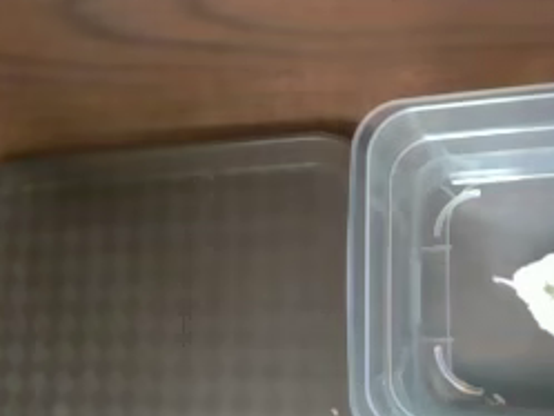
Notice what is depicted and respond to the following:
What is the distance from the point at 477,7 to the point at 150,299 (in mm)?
241

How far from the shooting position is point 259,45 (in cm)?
42.7

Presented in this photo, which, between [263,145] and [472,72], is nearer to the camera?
[472,72]

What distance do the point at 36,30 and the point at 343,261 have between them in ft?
0.867

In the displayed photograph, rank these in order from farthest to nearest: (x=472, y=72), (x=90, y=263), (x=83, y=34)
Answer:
(x=83, y=34) → (x=90, y=263) → (x=472, y=72)

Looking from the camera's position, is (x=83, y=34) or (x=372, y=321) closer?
(x=372, y=321)

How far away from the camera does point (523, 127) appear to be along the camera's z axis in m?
0.305

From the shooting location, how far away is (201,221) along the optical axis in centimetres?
41.5

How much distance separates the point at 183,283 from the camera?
0.411 meters

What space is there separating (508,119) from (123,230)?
0.767 feet

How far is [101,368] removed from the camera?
0.419 metres

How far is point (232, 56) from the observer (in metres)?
0.431

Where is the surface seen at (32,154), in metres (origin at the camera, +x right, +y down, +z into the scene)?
(-0.155, -0.033, 0.470)

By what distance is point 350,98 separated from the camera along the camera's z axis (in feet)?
1.310

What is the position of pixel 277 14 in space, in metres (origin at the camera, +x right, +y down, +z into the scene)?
(0.001, -0.111, 0.426)

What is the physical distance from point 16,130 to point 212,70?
0.141m

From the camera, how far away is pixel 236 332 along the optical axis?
1.290ft

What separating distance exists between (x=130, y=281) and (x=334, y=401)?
141mm

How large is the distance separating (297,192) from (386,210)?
0.118 meters

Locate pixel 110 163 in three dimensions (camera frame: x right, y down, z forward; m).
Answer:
(-0.099, -0.026, 0.443)

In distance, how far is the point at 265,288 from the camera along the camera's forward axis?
392 mm

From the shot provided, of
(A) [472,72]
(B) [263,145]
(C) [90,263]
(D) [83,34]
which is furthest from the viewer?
(D) [83,34]

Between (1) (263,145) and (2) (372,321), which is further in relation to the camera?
(1) (263,145)
